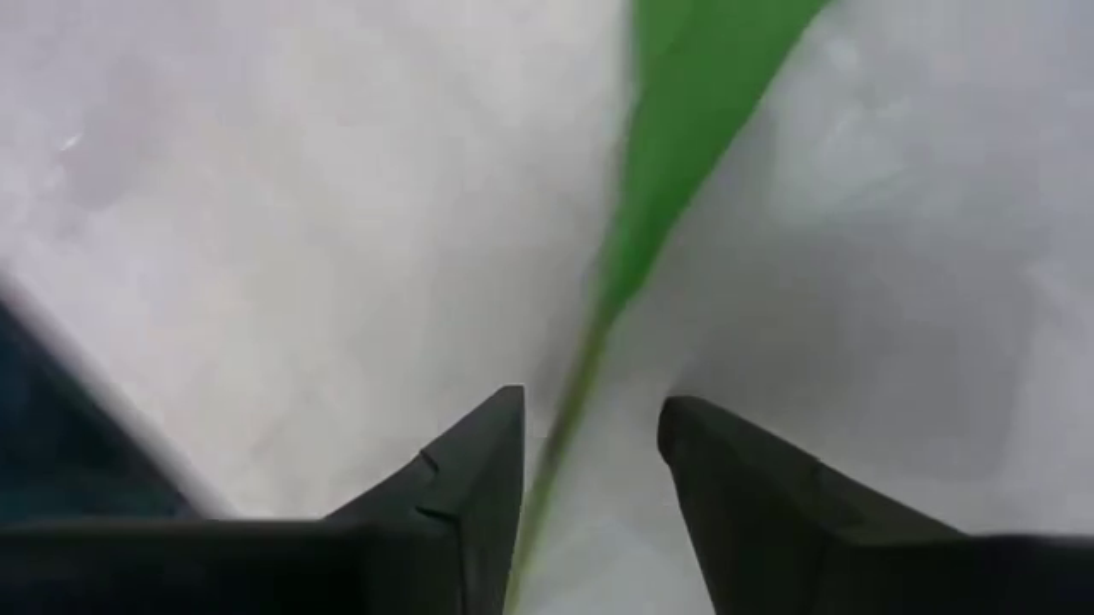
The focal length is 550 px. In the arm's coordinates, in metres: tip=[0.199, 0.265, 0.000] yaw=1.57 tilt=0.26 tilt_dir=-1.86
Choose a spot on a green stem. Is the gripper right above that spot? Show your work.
Green stem: at (590, 351)
Going straight down, the gripper lands at: (605, 399)
Offset right in the picture ~ -0.003 m
Offset up in the picture ~ 0.010 m
Picture right, in the arm's axes = (cos(yaw), sin(yaw)) = (cos(1.57), sin(1.57)) = (0.001, 1.000)
Picture up, in the arm's axes = (-sin(yaw), cos(yaw)) = (-1.000, 0.001)
Move = offset right * picture right + offset up * picture up = -0.003 * (0.001, 1.000) + 0.010 * (-1.000, 0.001) = (-0.010, -0.003) m
Goal = tip + move = (0.199, 0.265) + (-0.010, -0.003) = (0.189, 0.262) m
Length of the move = sqrt((-0.010)**2 + (-0.003)**2) = 0.010 m
Lined up (within 0.02 m)? 0.010 < 0.02, so yes
